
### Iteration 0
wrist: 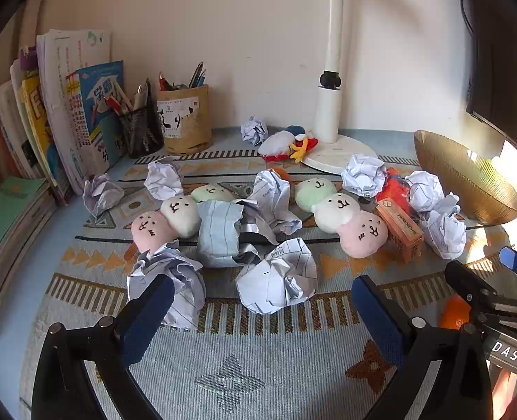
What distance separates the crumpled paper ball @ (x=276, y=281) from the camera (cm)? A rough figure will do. 12cm
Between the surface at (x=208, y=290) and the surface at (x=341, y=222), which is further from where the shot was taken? the surface at (x=341, y=222)
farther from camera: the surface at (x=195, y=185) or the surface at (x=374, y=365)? the surface at (x=195, y=185)

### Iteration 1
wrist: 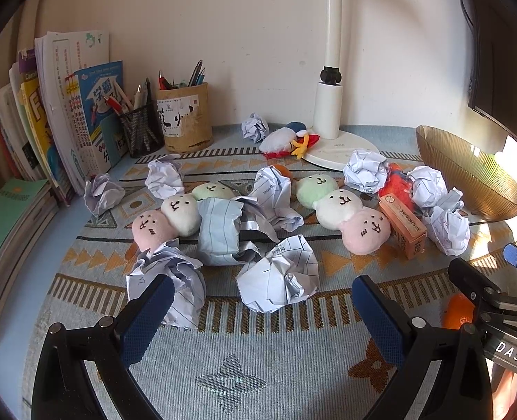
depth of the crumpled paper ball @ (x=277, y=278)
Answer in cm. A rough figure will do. 12cm
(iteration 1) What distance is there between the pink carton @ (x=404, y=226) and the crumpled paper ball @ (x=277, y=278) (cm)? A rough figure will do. 12cm
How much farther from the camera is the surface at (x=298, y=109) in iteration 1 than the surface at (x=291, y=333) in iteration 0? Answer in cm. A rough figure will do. 27cm
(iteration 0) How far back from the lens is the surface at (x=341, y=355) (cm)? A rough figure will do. 12cm
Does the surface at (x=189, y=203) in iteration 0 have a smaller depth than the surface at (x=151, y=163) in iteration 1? yes
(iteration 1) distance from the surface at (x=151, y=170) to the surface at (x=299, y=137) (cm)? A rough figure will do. 22cm
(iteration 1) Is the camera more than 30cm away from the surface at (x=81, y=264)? no
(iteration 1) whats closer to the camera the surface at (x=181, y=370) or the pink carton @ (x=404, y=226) the surface at (x=181, y=370)
